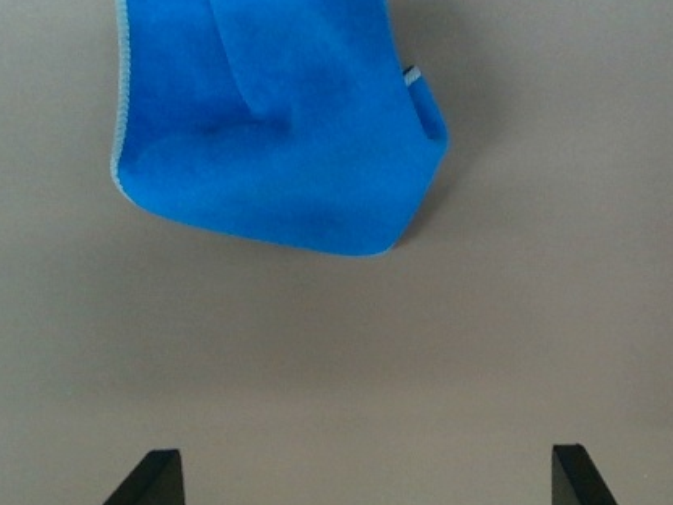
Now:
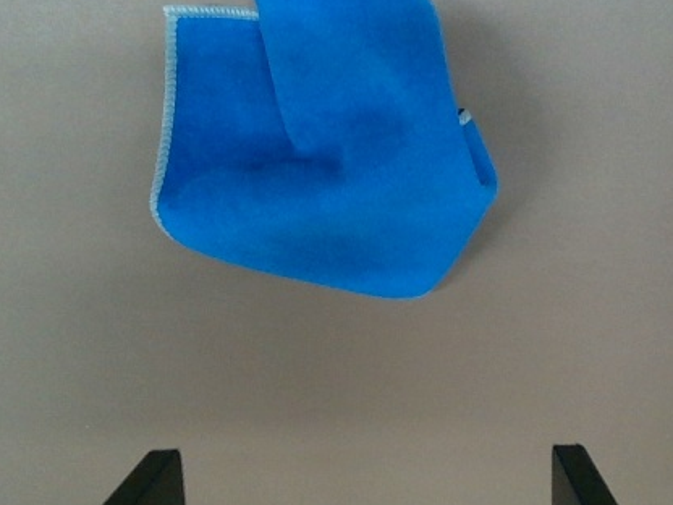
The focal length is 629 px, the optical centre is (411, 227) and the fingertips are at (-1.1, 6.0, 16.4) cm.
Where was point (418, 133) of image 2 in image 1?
[362, 89]
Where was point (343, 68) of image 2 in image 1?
[288, 28]
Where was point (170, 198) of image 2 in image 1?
[129, 164]
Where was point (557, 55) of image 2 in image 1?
[503, 10]
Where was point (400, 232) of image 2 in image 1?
[354, 189]
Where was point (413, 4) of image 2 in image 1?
out of view
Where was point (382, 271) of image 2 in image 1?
[341, 228]
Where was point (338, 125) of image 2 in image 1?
[288, 85]
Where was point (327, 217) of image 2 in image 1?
[281, 177]
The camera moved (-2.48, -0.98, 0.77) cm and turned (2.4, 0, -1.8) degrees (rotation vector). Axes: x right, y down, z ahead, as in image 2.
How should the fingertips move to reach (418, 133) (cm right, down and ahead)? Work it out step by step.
In image 1: (362, 89)
Lens distortion: small
Corrected for the turn = (362, 89) rotated by (-2.4, 0, 1.8) degrees = (366, 115)
Parallax in x = 366 − 418 = -52 px
Pixels from centre = 366 − 411 = -45 px
Depth = (focal length × move right − pixels from centre × move ahead) / parallax = (629 × (-2.48) − (-45) × 0.77) / (-52) = (-1559.92 − (-34.65)) / (-52) = -1525.27 / (-52) = 29.3 cm
Right of the camera = (x − centre x) × depth / focal length = (418 − 411) × 29.3 / 629 = 0.3 cm
Down from the camera = (y − centre y) × depth / focal length = (133 − 227) × 29.3 / 629 = -4.4 cm
Offset = (right, down, depth) − fingertips = (0.3, -4.4, 29.3) − (-1.1, 6.0, 16.4) = (1.4, -10.4, 12.9) cm
Is that point where the fingertips would close? no
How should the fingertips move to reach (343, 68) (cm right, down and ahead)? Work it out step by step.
In image 1: (288, 28)
Lens distortion: small
Corrected for the turn = (288, 28) rotated by (-2.4, 0, 1.8) degrees = (295, 53)
Parallax in x = 295 − 343 = -48 px
Pixels from centre = 295 − 411 = -116 px
Depth = (focal length × move right − pixels from centre × move ahead) / parallax = (629 × (-2.48) − (-116) × 0.77) / (-48) = (-1559.92 − (-89.32)) / (-48) = -1470.6 / (-48) = 30.6 cm
Right of the camera = (x − centre x) × depth / focal length = (343 − 411) × 30.6 / 629 = -3.3 cm
Down from the camera = (y − centre y) × depth / focal length = (68 − 227) × 30.6 / 629 = -7.7 cm
Offset = (right, down, depth) − fingertips = (-3.3, -7.7, 30.6) − (-1.1, 6.0, 16.4) = (-2.2, -13.7, 14.2) cm
Is that point where the fingertips would close? no
